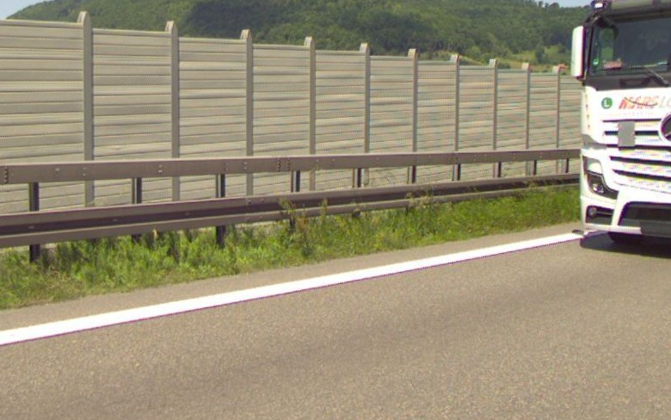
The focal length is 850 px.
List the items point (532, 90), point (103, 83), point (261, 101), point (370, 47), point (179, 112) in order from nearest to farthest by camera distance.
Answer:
point (103, 83)
point (179, 112)
point (261, 101)
point (370, 47)
point (532, 90)

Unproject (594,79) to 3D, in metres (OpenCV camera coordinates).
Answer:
(3.28, -1.65, 12.00)

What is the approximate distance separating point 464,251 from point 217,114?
6.62 metres

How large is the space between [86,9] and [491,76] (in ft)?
45.3

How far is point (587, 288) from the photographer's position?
8880mm

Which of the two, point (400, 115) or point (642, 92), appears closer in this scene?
point (642, 92)

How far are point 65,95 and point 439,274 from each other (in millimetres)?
7027

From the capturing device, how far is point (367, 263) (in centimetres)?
993

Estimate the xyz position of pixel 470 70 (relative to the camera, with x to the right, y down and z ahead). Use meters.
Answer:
(3.42, -3.55, 23.49)

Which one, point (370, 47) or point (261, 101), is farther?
point (370, 47)

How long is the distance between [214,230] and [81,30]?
505cm

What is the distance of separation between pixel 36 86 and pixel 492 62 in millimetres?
14853

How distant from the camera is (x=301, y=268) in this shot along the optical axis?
370 inches

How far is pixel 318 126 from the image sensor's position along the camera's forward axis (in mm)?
18673

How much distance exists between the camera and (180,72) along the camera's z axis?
1528cm

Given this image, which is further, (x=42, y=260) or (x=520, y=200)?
(x=520, y=200)

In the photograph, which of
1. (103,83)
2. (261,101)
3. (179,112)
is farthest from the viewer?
(261,101)

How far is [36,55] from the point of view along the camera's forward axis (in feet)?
41.9

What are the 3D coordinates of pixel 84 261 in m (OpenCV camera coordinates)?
(-2.38, 0.49, 7.94)

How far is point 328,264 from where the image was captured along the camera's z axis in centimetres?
979

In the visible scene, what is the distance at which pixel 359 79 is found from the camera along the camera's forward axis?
19.7 m

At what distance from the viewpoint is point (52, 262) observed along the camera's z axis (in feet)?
27.6

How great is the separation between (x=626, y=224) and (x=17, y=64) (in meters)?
8.74
